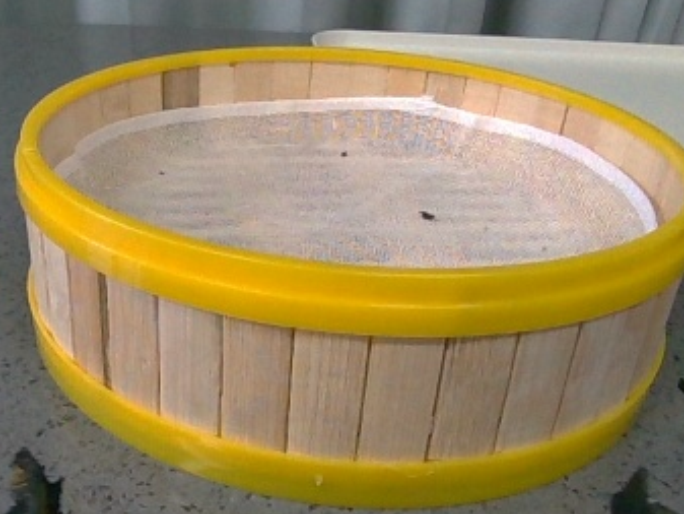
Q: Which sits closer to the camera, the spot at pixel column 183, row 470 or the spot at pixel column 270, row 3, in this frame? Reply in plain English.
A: The spot at pixel column 183, row 470 is closer to the camera.
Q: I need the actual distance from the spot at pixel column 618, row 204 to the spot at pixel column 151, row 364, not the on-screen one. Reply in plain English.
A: I get 7.1 in.
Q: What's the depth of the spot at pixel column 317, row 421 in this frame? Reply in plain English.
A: It's roughly 7.7 in from the lens.
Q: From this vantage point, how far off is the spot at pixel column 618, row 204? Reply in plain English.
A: The camera is 11.8 in from the spot at pixel column 618, row 204.
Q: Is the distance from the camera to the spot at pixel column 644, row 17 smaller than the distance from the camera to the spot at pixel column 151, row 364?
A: no
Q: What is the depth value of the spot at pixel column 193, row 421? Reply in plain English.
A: It's about 8.0 in away.
